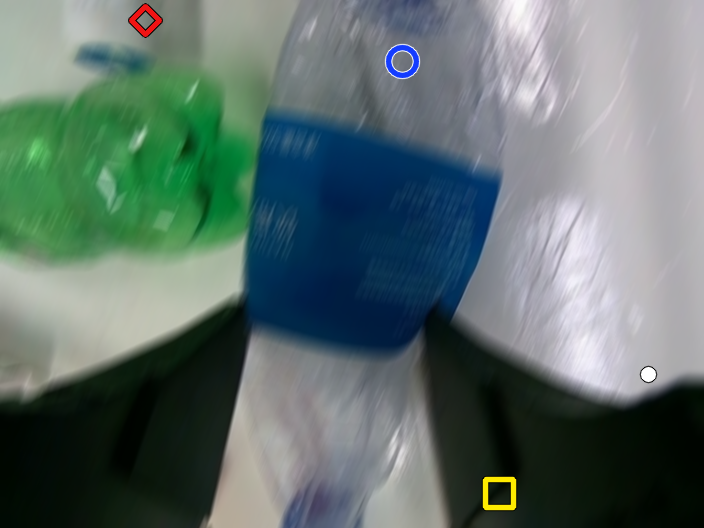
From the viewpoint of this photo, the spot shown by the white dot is 16.7 cm away.
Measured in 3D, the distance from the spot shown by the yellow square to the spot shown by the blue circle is 10.5 cm.
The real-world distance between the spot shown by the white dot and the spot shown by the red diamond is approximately 22.7 cm.
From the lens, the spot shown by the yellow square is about 7.1 cm away.
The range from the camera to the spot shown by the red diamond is 14.6 cm.
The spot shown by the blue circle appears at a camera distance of 11.8 cm.
